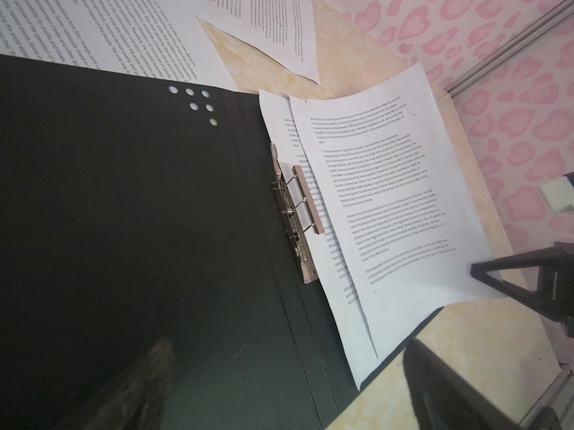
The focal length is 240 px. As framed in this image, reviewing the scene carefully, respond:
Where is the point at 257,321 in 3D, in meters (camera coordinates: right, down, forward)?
(-0.024, 0.079, 0.192)

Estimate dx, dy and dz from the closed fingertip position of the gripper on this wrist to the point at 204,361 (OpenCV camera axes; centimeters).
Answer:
(-5.5, 4.2, 6.9)

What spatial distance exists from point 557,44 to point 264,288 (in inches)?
35.82

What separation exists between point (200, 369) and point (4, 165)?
16.6 centimetres

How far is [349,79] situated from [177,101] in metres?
0.313

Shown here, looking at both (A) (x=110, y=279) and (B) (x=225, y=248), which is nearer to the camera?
(A) (x=110, y=279)

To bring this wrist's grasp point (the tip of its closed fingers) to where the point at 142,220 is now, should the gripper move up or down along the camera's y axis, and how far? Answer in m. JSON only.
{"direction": "up", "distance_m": 0.047}

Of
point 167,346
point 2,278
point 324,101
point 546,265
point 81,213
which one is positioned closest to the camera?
point 167,346

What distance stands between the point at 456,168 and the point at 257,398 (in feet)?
1.150

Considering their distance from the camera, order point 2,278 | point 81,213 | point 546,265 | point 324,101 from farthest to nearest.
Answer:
point 324,101 → point 546,265 → point 81,213 → point 2,278

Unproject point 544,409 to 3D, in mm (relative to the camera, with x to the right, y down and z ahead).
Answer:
(426, 301, 402)

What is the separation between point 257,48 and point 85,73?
0.194 m

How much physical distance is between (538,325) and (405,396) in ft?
1.621

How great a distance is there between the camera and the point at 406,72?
347 mm

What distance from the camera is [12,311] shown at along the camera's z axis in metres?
0.124

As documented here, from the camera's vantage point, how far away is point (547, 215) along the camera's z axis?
59.3cm

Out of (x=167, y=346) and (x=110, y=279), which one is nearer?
(x=167, y=346)

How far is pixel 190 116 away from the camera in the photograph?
0.219 m

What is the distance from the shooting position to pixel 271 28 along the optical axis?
13.21 inches

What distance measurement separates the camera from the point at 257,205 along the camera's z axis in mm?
227

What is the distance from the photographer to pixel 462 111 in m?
0.758

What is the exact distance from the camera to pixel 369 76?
465 mm

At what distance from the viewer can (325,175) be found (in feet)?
0.955

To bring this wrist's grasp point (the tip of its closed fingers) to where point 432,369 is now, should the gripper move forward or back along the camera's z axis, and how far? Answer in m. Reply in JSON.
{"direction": "back", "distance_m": 0.018}

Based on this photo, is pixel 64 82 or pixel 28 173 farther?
pixel 64 82

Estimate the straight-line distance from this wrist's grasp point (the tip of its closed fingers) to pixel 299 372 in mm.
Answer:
125

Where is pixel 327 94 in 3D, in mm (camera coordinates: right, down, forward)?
(60, -168, 360)
